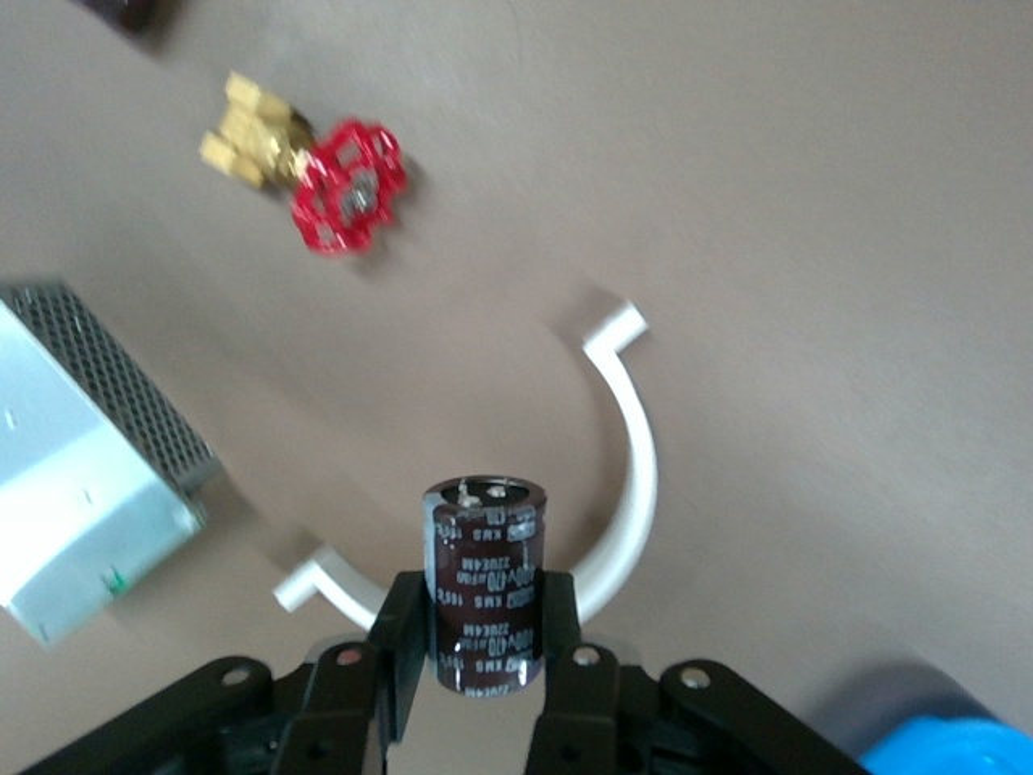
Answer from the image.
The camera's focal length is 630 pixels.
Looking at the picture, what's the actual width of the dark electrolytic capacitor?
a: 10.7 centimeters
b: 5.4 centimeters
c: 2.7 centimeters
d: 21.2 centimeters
c
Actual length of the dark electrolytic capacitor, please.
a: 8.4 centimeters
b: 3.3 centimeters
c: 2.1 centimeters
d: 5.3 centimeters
d
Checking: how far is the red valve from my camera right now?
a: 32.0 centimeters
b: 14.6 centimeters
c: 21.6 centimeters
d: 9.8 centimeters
c
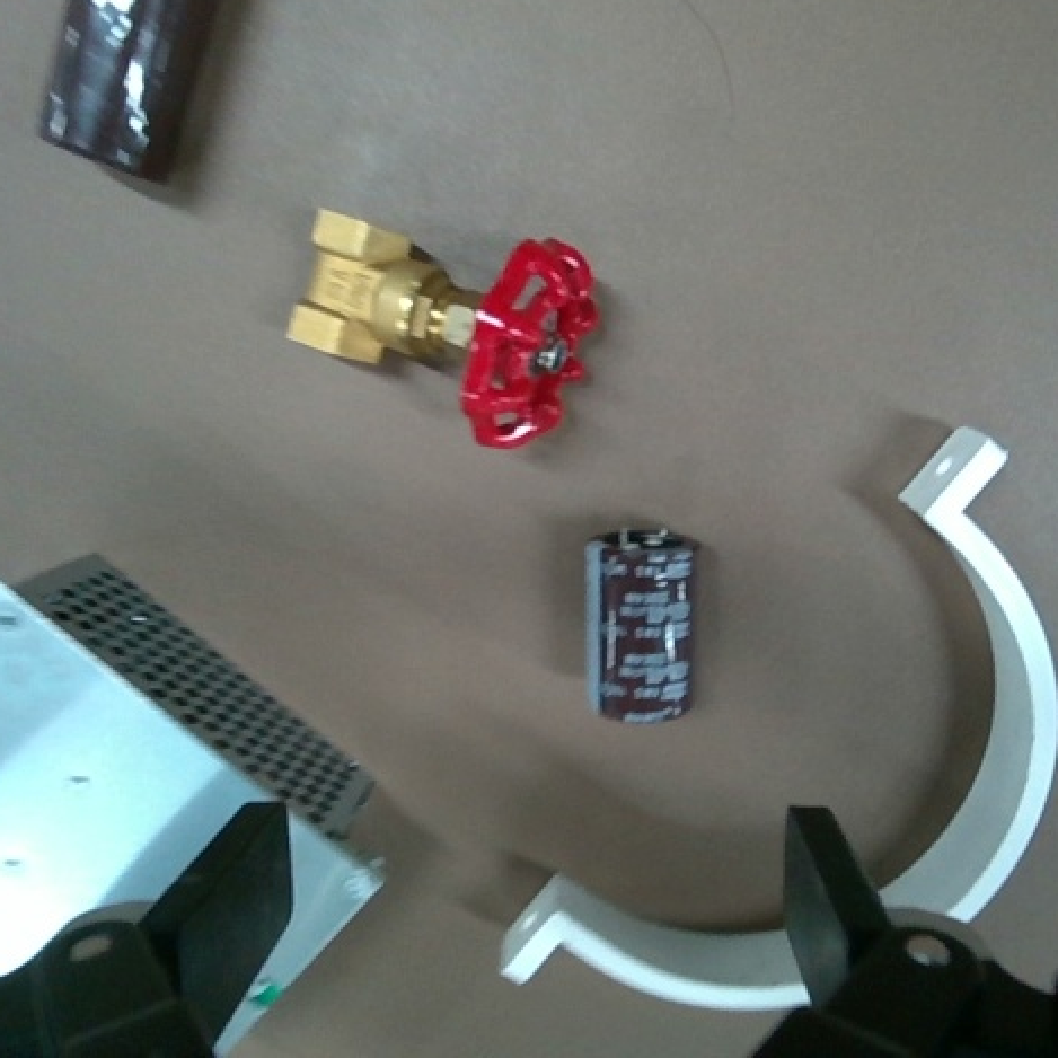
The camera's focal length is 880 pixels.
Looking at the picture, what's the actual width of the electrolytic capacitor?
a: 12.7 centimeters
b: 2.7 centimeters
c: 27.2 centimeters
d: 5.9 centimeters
b
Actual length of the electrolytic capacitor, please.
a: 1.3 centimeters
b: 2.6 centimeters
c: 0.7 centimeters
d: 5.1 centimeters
d
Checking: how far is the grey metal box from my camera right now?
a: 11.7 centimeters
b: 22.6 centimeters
b
